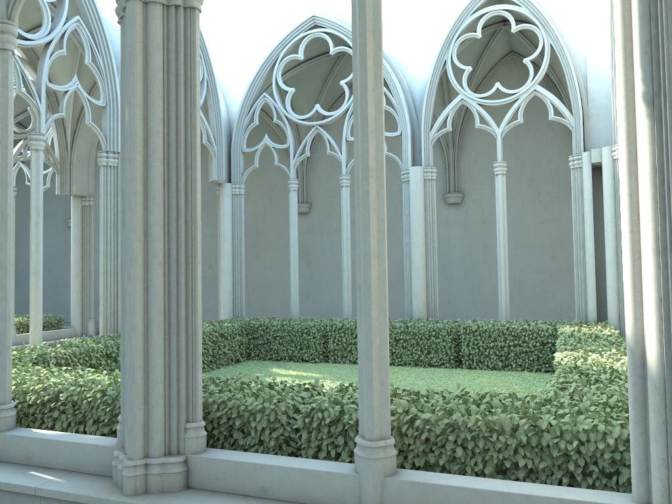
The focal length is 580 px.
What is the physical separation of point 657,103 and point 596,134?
8.91 m

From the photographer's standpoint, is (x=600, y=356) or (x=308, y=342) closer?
(x=600, y=356)

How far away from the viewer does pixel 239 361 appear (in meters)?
12.1

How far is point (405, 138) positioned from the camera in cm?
1231

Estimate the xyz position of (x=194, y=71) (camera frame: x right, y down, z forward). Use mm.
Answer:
(-1039, -1323, 4275)

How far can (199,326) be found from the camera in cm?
422

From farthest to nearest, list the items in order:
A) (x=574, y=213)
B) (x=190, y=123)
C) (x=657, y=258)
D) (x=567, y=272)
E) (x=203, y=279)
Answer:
(x=203, y=279), (x=567, y=272), (x=574, y=213), (x=190, y=123), (x=657, y=258)

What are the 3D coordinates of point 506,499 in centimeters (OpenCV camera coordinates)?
(97, 141, 331)

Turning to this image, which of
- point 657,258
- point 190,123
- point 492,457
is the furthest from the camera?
point 190,123

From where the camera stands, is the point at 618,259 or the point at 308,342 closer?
the point at 618,259

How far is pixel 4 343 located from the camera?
4895 millimetres

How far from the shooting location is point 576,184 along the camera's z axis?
11083 millimetres

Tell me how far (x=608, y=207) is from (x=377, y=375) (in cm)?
829

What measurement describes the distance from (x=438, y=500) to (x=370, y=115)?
239 centimetres

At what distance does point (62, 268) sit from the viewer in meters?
21.3

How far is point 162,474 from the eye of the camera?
13.2 ft

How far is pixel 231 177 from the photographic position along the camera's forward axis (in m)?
13.8

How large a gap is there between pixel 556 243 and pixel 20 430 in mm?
13377

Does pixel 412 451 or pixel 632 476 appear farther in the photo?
pixel 412 451

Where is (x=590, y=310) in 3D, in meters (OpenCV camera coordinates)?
(4.70, 1.07, 10.72)

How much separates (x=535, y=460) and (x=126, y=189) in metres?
3.33

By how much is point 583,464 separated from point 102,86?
950cm

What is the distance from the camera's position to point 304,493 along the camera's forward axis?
3.77 m
